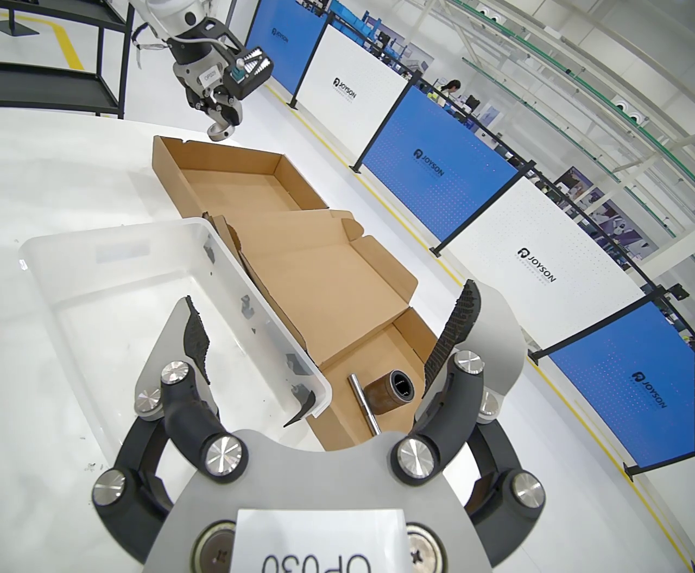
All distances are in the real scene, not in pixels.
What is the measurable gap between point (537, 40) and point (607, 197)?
2.57 metres

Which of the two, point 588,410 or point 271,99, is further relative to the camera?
point 271,99

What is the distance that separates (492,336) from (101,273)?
419 millimetres

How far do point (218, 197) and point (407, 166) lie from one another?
8.658 ft

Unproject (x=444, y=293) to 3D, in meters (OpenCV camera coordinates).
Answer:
(0.991, 0.132, 2.264)

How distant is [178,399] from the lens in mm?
75

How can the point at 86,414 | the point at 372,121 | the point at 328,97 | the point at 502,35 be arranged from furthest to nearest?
the point at 502,35
the point at 328,97
the point at 372,121
the point at 86,414

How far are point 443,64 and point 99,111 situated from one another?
4773 millimetres

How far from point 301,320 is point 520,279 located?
2.71 meters

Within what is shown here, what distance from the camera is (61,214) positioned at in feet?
1.20

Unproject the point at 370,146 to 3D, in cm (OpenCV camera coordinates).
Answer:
(44.9, -149.0, 295.2)

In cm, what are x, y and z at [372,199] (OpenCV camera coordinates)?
(44.2, -83.0, 277.8)

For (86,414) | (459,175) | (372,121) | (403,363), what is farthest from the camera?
(372,121)

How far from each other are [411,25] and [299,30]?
6.668 feet

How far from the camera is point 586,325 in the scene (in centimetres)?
214.0

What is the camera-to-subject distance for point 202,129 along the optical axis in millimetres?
2079

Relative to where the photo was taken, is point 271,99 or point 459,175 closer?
point 459,175

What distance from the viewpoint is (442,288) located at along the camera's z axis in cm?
230.8

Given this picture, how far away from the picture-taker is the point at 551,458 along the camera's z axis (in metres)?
1.62

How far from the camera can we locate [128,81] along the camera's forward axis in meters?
2.02

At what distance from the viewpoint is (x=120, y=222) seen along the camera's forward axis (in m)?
0.41

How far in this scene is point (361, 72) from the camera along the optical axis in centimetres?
282.9

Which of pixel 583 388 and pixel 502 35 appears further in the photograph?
pixel 502 35
